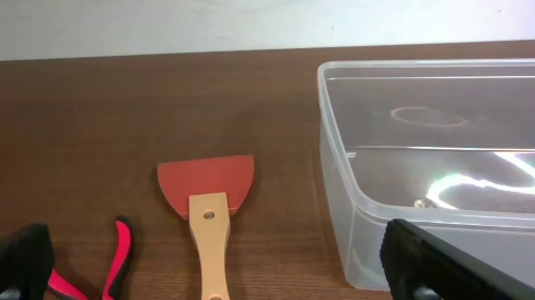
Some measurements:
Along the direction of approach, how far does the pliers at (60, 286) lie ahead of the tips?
10.1 centimeters.

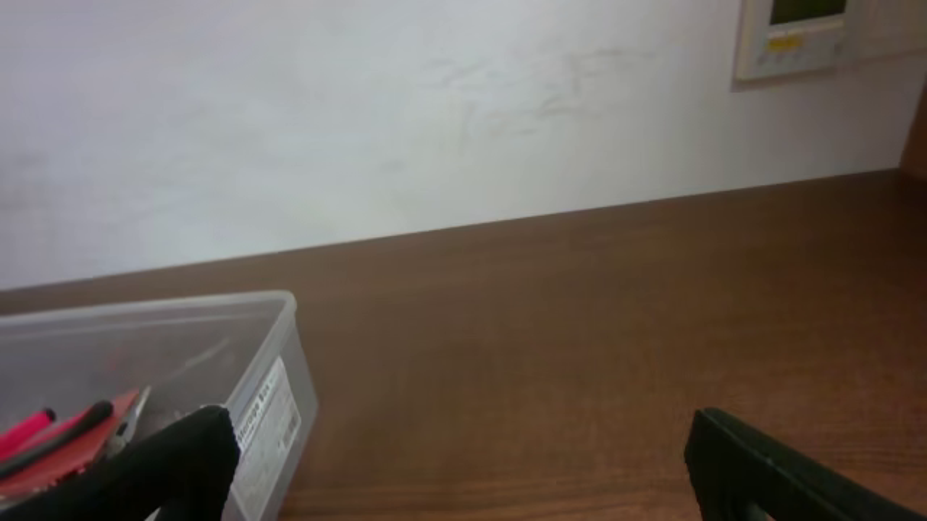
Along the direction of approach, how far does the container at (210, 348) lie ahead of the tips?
22.1 centimeters.

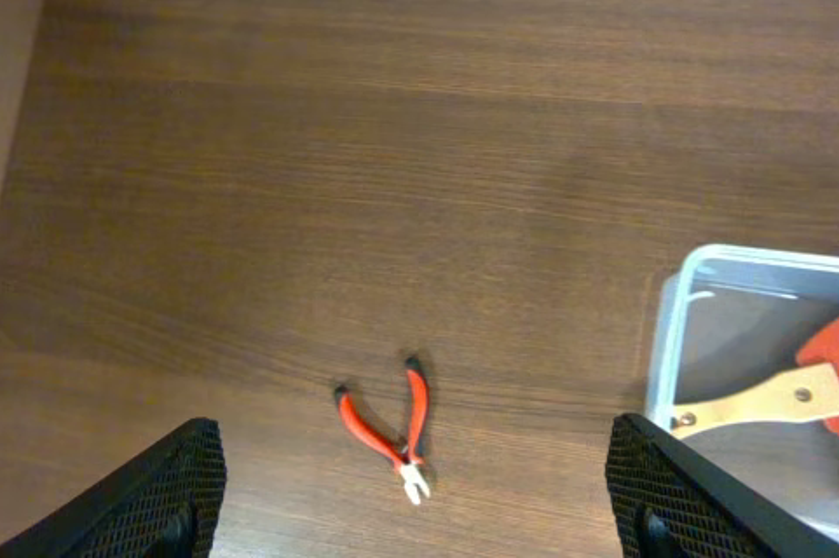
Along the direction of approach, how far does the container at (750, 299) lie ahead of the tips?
29.9 centimeters.

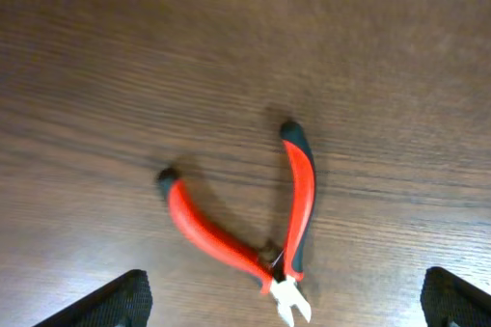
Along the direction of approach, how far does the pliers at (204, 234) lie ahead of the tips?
5.9 centimeters.

